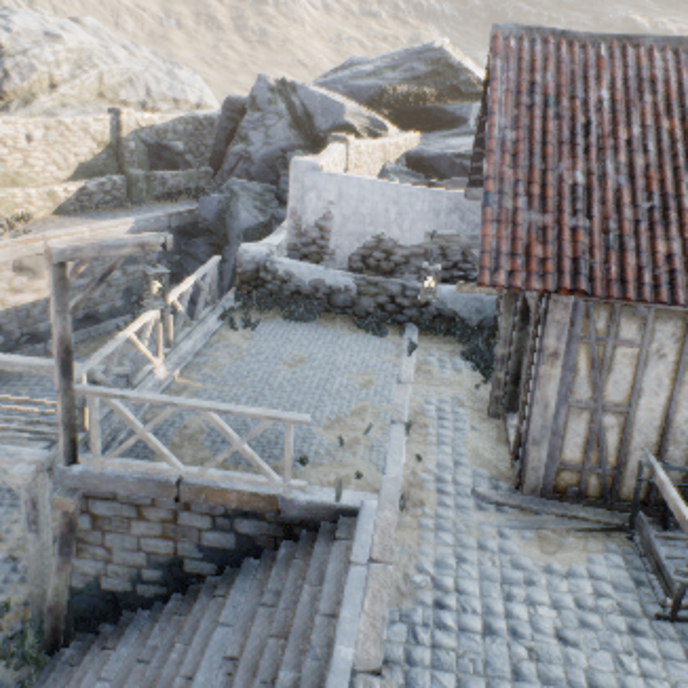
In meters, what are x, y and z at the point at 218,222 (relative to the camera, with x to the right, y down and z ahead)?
(-4.23, -4.20, 22.86)

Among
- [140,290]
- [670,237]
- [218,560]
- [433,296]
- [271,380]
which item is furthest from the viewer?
[140,290]

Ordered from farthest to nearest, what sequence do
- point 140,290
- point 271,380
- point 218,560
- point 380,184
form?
point 140,290
point 380,184
point 271,380
point 218,560

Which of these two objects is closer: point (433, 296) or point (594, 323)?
point (594, 323)

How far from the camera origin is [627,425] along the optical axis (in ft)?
27.7

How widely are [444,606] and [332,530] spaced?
6.58 ft

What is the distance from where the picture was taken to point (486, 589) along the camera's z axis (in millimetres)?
7587

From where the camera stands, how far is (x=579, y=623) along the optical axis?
23.6 ft

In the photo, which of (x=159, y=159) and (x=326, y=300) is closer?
(x=326, y=300)

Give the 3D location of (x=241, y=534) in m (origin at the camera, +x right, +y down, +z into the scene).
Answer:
(-1.33, 2.47, 9.35)

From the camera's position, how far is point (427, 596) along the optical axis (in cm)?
746

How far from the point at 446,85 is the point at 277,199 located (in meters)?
11.3

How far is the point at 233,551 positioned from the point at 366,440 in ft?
7.85

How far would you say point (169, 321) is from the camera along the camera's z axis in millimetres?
12199

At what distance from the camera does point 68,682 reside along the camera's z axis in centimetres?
964

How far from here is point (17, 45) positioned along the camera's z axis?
28147mm

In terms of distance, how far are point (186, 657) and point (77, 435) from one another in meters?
3.06

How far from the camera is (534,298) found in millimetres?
9149

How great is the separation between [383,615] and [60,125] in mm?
20378

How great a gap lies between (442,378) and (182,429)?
4.69m

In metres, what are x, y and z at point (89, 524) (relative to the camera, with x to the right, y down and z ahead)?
(-3.41, 2.38, 9.65)

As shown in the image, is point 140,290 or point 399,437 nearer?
point 399,437

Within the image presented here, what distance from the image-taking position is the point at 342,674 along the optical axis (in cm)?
651
